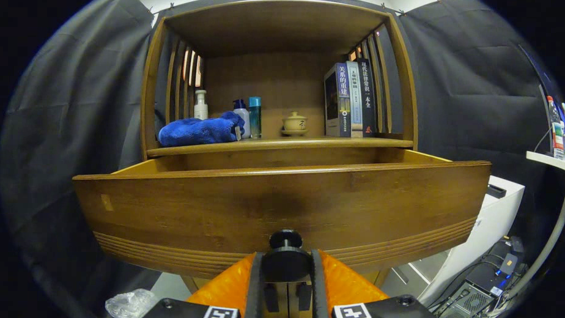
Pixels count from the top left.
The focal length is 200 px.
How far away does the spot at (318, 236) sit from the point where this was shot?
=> Roughly 15.6 centimeters from the viewpoint.
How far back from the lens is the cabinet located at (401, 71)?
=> I'd estimate 35.1 centimeters.
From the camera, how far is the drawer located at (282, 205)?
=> The camera is 15.2 centimeters from the drawer located at (282, 205).
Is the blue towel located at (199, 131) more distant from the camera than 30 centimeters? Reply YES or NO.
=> YES
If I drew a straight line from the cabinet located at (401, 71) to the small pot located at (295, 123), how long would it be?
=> approx 36.4 centimeters
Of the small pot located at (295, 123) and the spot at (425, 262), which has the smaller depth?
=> The spot at (425, 262) is closer to the camera.
